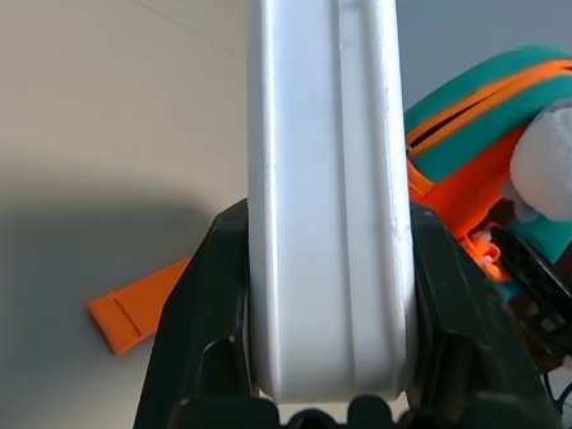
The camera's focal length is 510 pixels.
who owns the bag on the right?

i can't tell who owns it from the photo.

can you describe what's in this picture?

a black gripper is around a long glossy white object, with an orange tag-like piece on the left and a teal and orange bag with a fuzzy pale grey ball-like thing on the right.

Find the depth of the spot at pixel 351,218. [mm]

The distance from the camera to the spot at pixel 351,218 is 88 millimetres.

distance from camera to the case at 324,142? [mm]

The distance from the camera to the case at 324,142 is 90 millimetres.

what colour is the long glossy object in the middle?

white

Could you work out the distance between the spot at pixel 340,267 and the case at 324,142? [mm]

The distance from the spot at pixel 340,267 to the case at 324,142 is 22 millimetres.

